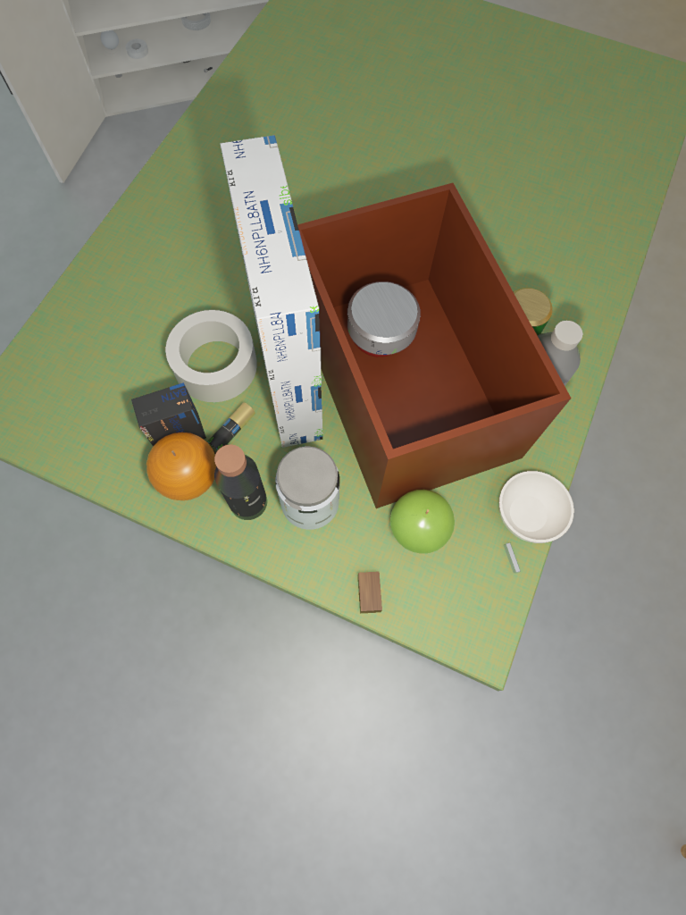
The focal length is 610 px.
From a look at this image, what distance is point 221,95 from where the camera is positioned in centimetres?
99.7

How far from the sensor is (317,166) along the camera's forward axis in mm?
946

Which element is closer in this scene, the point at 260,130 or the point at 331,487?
the point at 331,487

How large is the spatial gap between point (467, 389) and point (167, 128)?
1.860 m

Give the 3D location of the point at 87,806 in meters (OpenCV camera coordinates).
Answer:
(-0.577, 0.789, 1.376)

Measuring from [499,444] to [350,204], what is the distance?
1.538 feet

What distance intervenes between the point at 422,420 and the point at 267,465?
20.7 cm

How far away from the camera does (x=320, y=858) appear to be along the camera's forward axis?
53.10 inches

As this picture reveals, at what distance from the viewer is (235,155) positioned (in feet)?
1.877

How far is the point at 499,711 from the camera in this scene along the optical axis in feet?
4.804

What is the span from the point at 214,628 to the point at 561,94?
1.338 metres

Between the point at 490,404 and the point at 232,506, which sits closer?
the point at 232,506

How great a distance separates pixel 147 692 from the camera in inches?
57.66

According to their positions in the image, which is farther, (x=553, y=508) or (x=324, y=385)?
(x=324, y=385)

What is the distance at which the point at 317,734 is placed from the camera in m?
1.439

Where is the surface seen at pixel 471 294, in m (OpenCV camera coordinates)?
(0.157, -0.200, 0.748)

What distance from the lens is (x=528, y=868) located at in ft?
4.427
